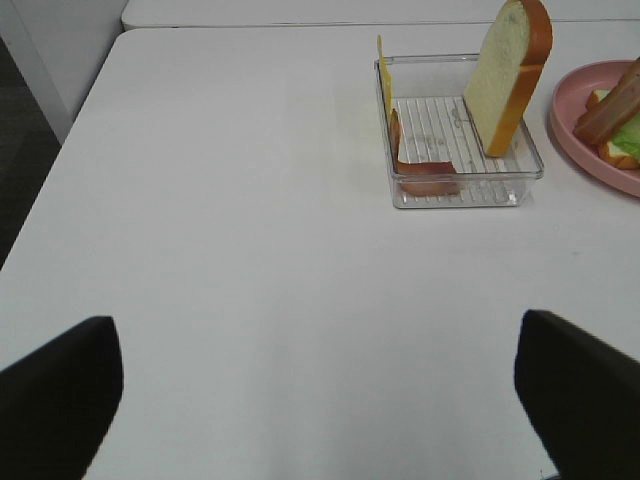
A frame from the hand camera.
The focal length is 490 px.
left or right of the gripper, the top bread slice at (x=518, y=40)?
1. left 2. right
2.
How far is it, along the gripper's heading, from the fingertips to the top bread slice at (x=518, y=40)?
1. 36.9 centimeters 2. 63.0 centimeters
1.
